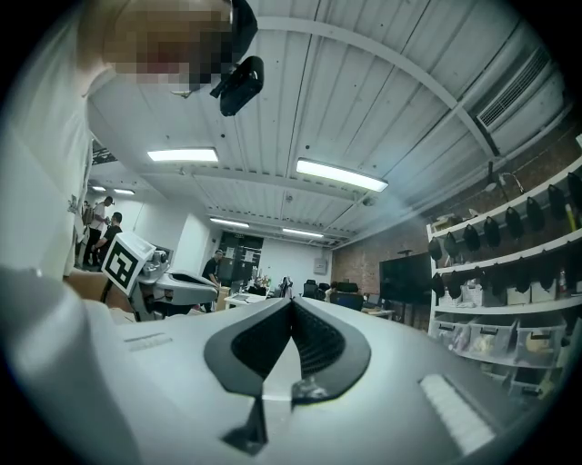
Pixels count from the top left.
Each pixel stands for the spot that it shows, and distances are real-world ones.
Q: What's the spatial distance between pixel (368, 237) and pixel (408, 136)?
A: 9.1 ft
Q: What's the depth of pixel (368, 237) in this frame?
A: 11.4 ft
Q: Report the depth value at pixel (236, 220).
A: 13.1 ft
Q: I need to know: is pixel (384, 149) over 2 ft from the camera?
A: yes
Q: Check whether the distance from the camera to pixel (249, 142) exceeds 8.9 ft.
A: no
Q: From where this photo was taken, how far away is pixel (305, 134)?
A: 4.7 ft
